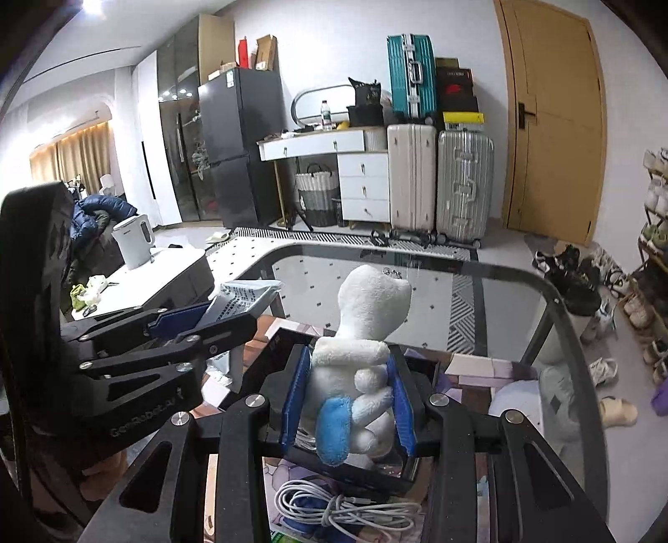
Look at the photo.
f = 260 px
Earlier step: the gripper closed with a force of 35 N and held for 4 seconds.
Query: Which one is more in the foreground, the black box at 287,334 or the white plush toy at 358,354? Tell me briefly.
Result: Looks like the white plush toy.
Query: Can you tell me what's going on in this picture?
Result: A black gripper with blue pads is positioned around a white plush toy above a cluttered glass table, in a room with suitcases, a dark fridge, a white vanity and many shoes.
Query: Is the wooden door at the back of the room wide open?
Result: No, it's shut.
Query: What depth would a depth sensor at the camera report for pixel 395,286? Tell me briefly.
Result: Roughly 0.13 m.
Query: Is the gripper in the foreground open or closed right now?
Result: It is partly open, with its jaws on either side of a white plush toy.
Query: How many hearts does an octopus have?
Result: Three hearts.
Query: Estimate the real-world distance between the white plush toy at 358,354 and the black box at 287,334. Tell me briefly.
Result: Around 0.18 m.
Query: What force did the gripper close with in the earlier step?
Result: The gripper closed with a force of 35 N.
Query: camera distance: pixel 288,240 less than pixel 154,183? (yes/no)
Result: yes
